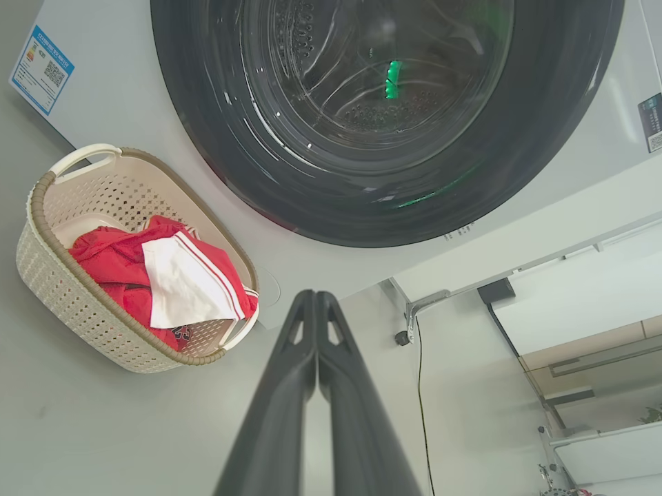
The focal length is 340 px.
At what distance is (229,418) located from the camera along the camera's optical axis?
50.0 cm

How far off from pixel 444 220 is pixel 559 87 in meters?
0.158

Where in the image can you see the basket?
(76, 290)

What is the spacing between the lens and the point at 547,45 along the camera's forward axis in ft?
1.008

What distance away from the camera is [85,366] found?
35.1cm

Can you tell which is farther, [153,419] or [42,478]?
[153,419]

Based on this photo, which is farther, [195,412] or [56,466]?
[195,412]

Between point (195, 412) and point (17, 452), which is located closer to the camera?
point (17, 452)

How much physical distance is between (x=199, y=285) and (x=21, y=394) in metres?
0.201

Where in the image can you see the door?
(385, 118)

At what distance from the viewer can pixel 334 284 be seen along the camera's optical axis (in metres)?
0.520

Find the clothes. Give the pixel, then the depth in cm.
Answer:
(175, 286), 39.5 cm

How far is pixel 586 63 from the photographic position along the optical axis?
0.974 feet

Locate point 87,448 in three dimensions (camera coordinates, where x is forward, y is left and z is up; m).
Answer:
(0.323, 0.256, -0.212)

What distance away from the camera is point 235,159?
406mm

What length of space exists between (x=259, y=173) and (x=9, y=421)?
1.171 feet

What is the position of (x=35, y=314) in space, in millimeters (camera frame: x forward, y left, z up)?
(326, 311, -70)

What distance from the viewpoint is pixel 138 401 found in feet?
1.277

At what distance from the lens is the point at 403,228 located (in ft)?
1.337

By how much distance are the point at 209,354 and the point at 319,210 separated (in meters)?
0.217
